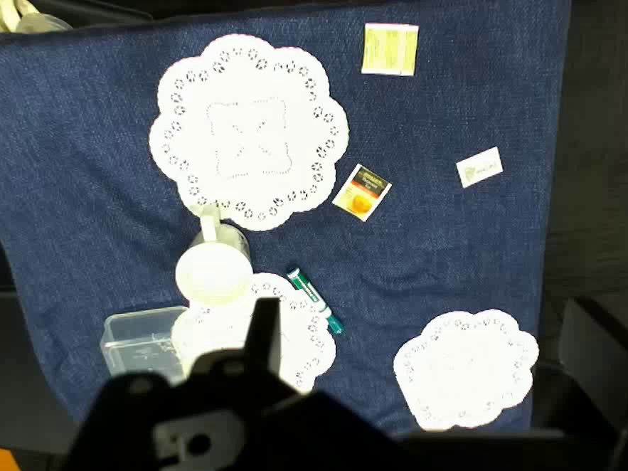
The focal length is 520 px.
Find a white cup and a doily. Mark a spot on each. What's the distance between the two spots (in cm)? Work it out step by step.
White cup: pixel (215, 272), depth ≈ 66.0 cm
Doily: pixel (249, 130), depth ≈ 66.3 cm
Offset across the image ≈ 18.6 cm
Depth offset = 66.3 − 66.0 = 0.3 cm
Total distance = √(offset across the image² + depth offset²) = √(18.6² + 0.3²) = 18.6 cm
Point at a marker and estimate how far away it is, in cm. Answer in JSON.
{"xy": [300, 282], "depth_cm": 76.6}
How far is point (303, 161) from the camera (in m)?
0.69
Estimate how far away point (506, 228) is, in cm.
76.3
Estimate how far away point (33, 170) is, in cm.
66.9
